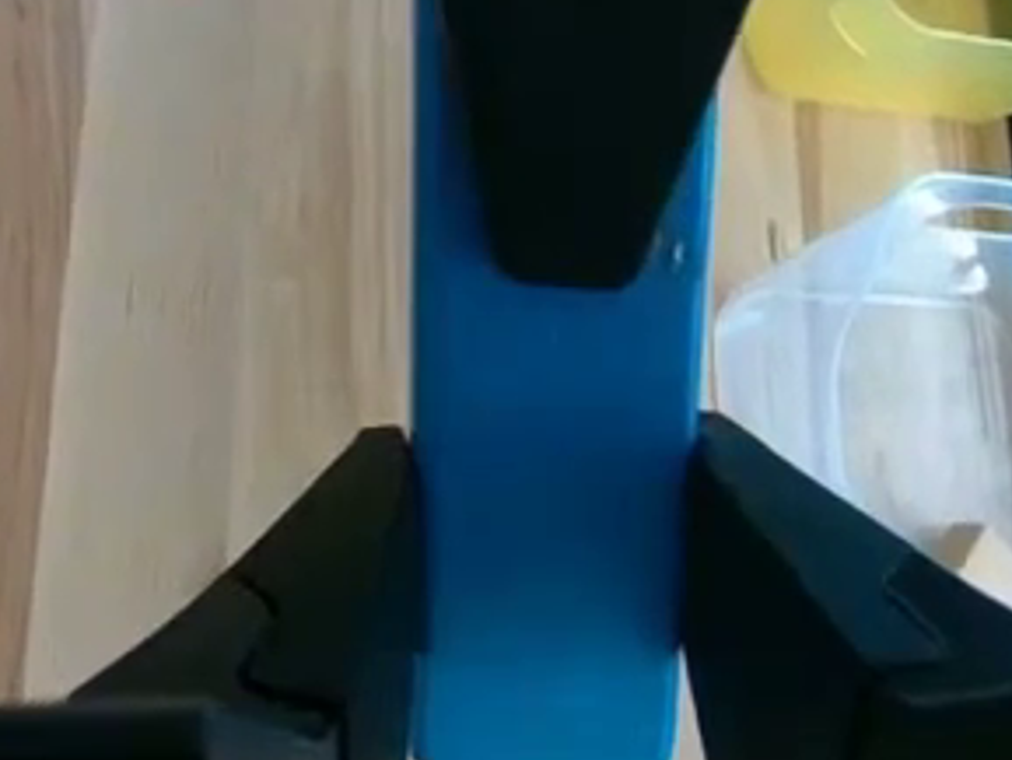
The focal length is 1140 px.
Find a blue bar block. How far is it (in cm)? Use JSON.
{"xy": [558, 372], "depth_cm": 9.3}
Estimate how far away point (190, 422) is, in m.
0.280
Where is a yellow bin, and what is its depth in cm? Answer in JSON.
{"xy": [985, 43], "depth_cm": 33.9}
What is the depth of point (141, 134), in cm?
29.3
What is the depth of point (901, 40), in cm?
33.1
